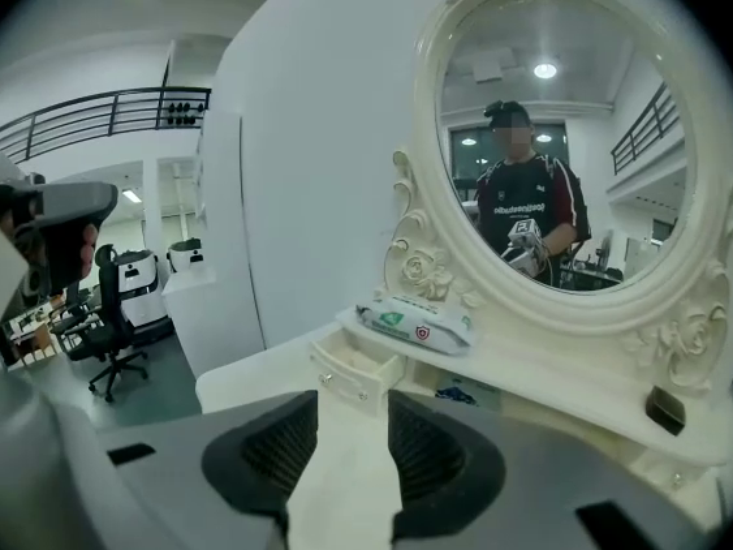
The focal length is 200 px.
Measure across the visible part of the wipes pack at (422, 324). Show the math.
Real span ~ 18.4 cm
Edge pixels: (358, 304), (471, 340)
Span in the image = sqrt((471 - 358)**2 + (340 - 304)**2) = 119 px
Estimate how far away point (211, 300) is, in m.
1.188
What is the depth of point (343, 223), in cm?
54.3
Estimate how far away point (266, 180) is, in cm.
85.4
